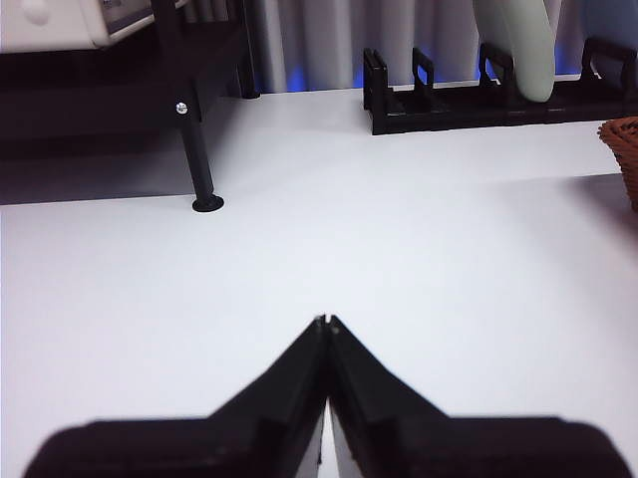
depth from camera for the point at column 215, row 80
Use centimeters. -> 44 centimeters, roughly.
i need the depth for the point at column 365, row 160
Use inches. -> Approximately 19 inches.
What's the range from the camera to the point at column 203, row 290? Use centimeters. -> I'd estimate 31 centimeters.
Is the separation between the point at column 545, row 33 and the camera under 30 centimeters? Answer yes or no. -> no
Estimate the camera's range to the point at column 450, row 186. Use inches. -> About 17 inches from the camera.
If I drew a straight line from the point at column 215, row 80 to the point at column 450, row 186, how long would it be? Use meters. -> It comes to 0.25 meters.
